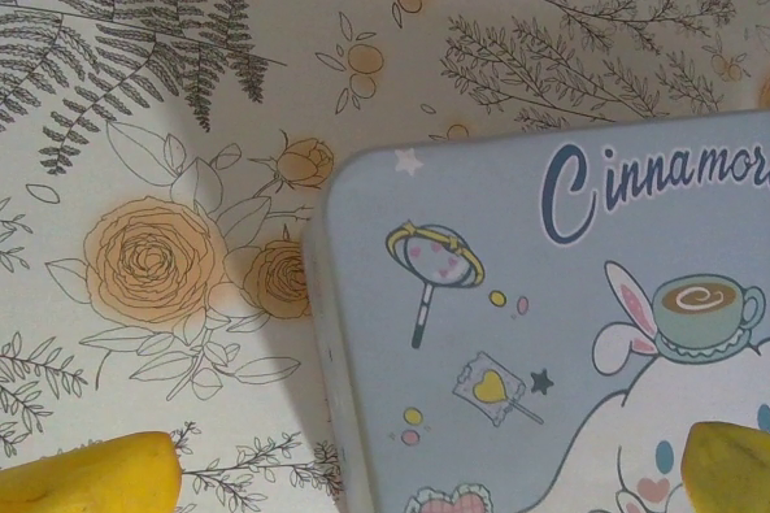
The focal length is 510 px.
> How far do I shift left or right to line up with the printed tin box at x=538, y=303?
Right by 25 mm
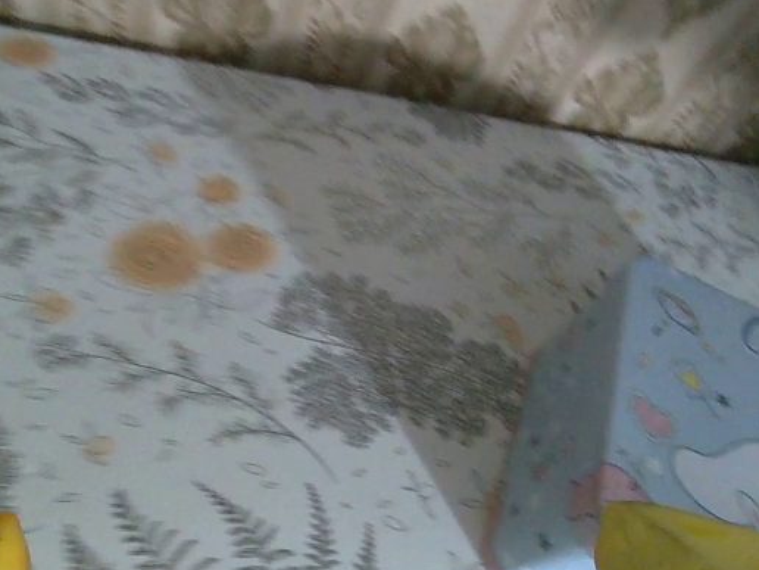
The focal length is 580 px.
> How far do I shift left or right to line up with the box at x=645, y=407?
Right by 113 mm
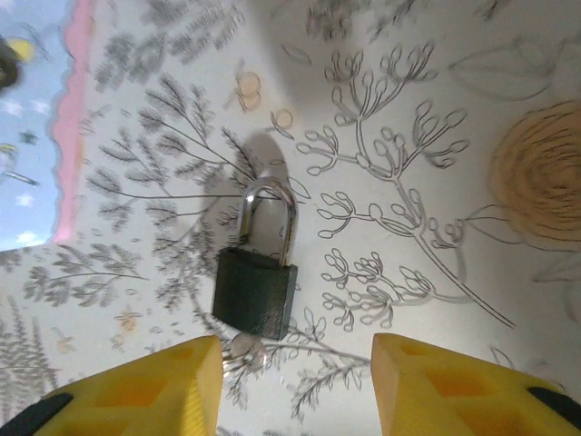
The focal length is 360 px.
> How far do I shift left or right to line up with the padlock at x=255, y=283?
Left by 14 mm
